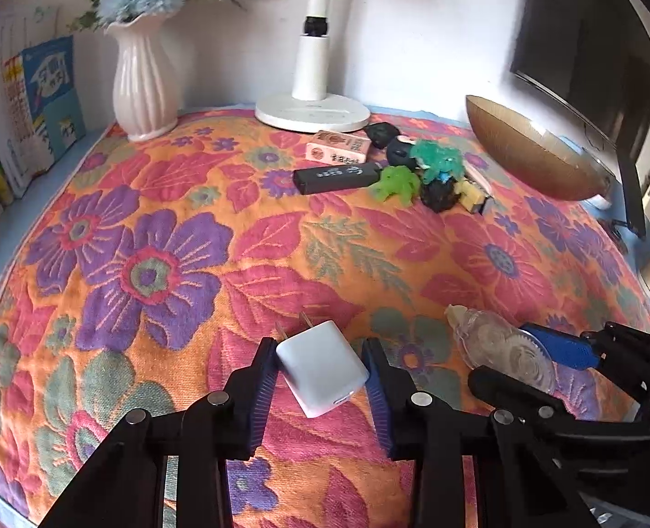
* **point [427, 179] depth beyond point [256, 240]:** 0.041 m.
* **point [317, 98] → point [378, 292] length:** 0.321 m.
* **depth order point [378, 292] vs point [556, 237] - farther:** Point [556, 237].
